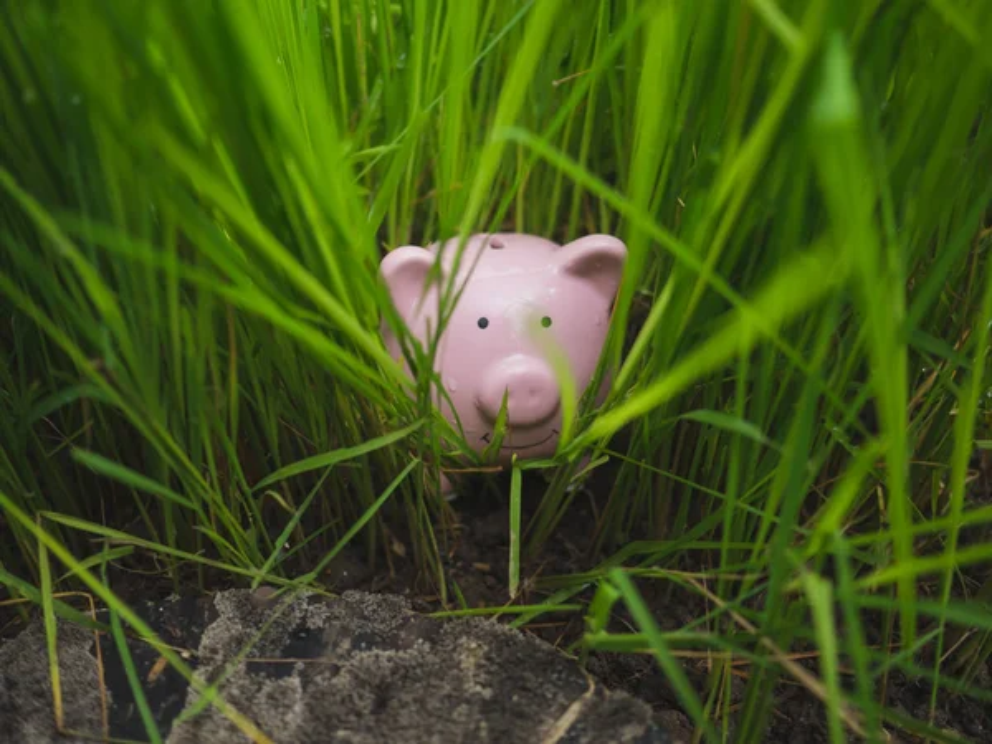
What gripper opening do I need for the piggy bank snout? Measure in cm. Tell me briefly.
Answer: Around 3.0cm across.
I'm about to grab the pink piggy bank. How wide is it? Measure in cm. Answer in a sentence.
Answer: I'd estimate 9.5cm.
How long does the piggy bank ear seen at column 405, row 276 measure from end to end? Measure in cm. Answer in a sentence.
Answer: I'd put the piggy bank ear seen at column 405, row 276 at 2.8cm.
